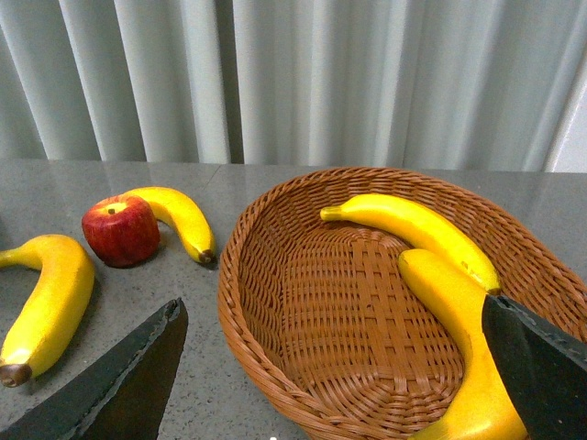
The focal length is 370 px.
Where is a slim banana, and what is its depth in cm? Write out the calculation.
Location: (174, 208)
Edge pixels: (169, 226), (193, 201)
Size in pixels = sqrt((193 - 169)**2 + (226 - 201)**2) = 35 px
Actual size ~ 3.8 cm
Distance = focal length * actual size / size in pixels = 370 * 3.8 / 35 = 40.2 cm
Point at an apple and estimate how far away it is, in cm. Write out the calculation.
Location: (121, 228)
Edge pixels: (106, 199), (138, 262)
Size in pixels = sqrt((138 - 106)**2 + (262 - 199)**2) = 71 px
Actual size ~ 7.2 cm
Distance = focal length * actual size / size in pixels = 370 * 7.2 / 71 = 37.5 cm
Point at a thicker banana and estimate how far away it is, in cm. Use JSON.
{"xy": [481, 412], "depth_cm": 18.2}
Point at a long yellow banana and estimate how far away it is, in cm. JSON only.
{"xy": [39, 335], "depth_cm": 25.4}
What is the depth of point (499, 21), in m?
0.515
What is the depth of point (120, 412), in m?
0.068
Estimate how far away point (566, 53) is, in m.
0.522
